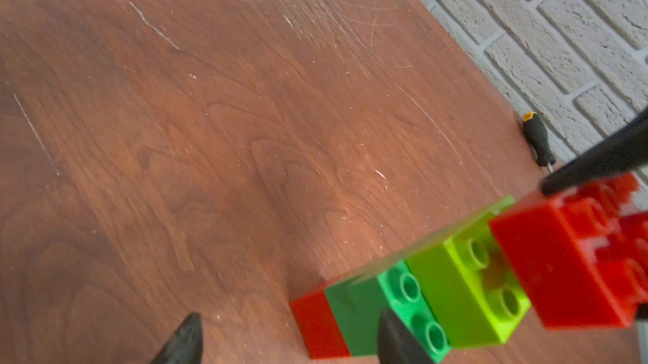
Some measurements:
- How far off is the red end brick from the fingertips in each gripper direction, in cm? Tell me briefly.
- 1.4 cm to the right, 6.9 cm down and 4.3 cm forward to get there.
